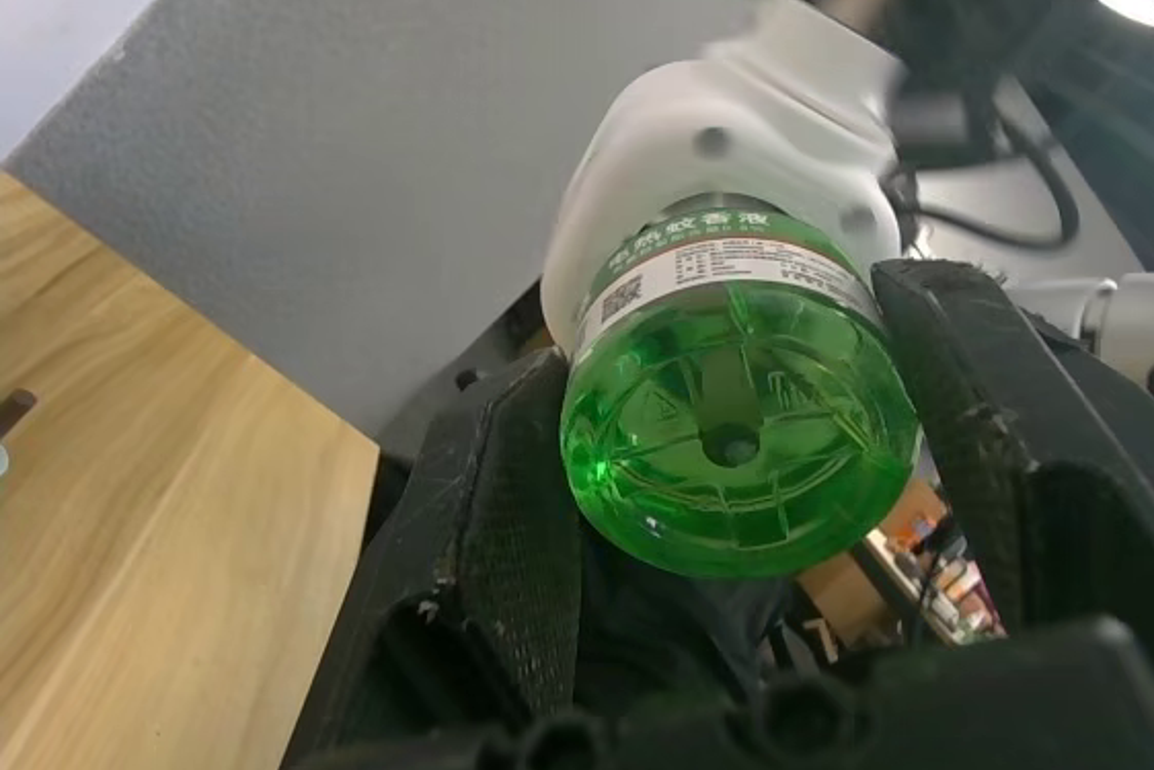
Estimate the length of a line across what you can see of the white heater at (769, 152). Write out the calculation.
True size ≈ 6.0 cm
Opposite edges: (560, 199), (887, 126)
Apparent size = √((887 − 560)² + (199 − 126)²) = 335 px
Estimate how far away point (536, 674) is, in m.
0.071
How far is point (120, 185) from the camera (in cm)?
65.5
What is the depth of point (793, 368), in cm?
9.6
